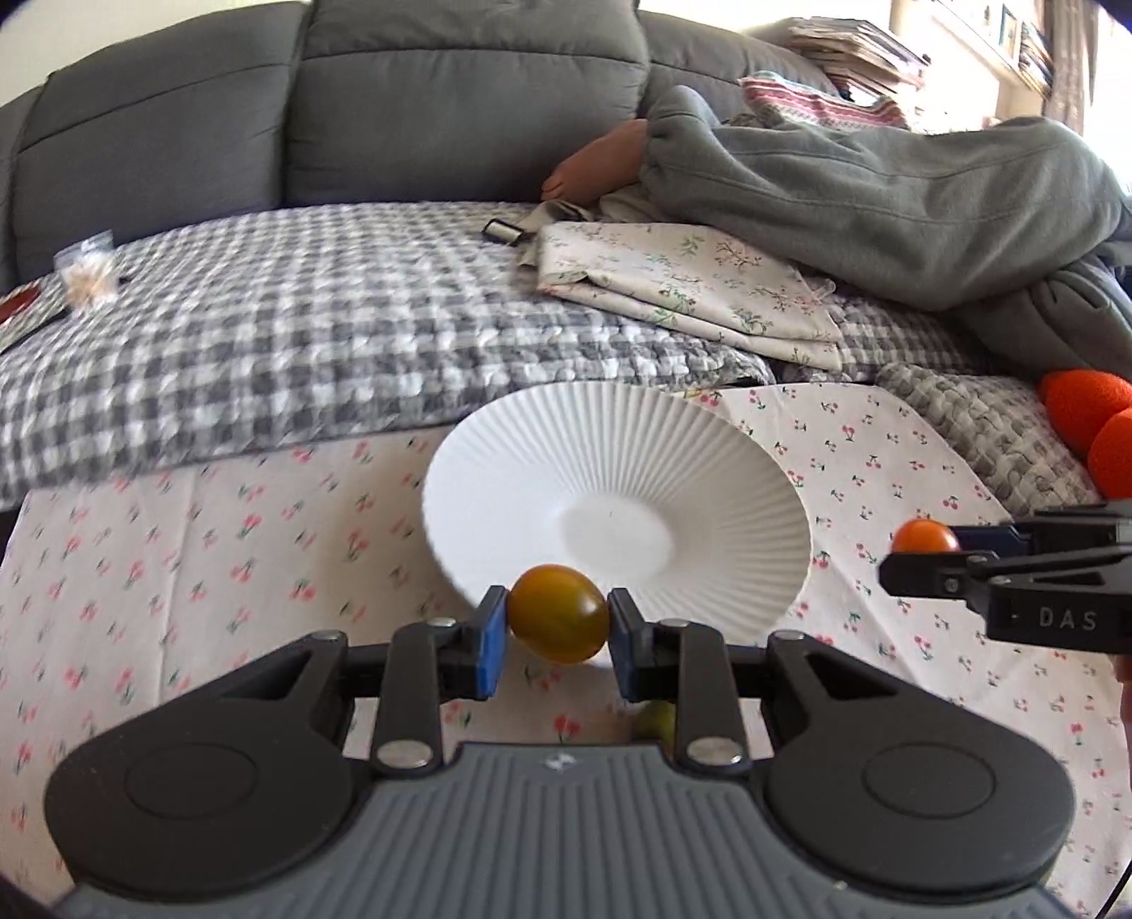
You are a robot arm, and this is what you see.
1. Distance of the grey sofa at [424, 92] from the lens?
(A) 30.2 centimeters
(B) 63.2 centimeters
B
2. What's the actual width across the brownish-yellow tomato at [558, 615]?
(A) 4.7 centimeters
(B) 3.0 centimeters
B
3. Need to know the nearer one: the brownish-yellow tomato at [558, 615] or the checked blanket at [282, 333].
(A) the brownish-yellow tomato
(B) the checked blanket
A
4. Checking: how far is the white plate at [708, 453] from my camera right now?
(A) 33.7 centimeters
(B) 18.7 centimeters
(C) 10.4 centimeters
A
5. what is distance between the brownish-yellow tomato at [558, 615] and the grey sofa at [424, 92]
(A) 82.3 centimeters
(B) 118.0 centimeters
A
